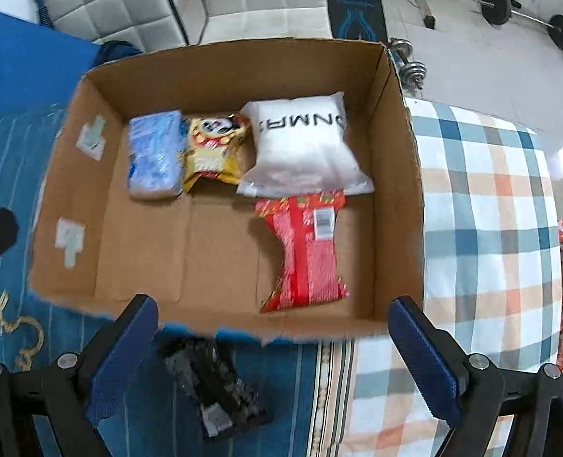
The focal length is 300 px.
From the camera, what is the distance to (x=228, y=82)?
0.291 m

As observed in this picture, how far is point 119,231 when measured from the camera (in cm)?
31.7

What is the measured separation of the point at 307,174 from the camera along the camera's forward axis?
269mm

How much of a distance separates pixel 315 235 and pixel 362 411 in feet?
0.647

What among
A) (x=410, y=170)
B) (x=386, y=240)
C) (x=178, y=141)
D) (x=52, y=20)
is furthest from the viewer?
(x=52, y=20)

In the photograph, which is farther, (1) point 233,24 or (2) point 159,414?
(1) point 233,24

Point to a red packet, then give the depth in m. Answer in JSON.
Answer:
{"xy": [306, 249], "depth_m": 0.262}

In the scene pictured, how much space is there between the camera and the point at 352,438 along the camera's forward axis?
258mm

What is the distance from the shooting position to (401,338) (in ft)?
0.318

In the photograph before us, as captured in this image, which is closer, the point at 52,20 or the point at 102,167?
the point at 102,167

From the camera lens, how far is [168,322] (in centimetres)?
18.9

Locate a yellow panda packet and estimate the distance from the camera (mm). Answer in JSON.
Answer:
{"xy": [214, 148], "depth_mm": 292}

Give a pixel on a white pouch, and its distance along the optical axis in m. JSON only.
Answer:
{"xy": [306, 143], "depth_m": 0.261}

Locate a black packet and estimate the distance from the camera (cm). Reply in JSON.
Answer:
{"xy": [217, 384], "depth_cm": 26.8}

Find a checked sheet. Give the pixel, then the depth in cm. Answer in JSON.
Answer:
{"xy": [482, 201], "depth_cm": 29.9}

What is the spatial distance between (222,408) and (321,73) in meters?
0.359

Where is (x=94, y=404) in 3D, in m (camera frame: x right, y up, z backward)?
(-0.048, -0.047, -0.057)

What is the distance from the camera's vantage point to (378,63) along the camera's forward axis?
25.0 centimetres

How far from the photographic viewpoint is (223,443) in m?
0.265

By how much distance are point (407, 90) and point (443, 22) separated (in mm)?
743

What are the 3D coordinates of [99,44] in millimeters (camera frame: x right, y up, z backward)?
(-548, 551, -645)

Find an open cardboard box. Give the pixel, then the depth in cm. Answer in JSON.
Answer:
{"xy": [400, 196], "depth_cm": 23.1}

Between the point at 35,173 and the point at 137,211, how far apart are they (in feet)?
0.729
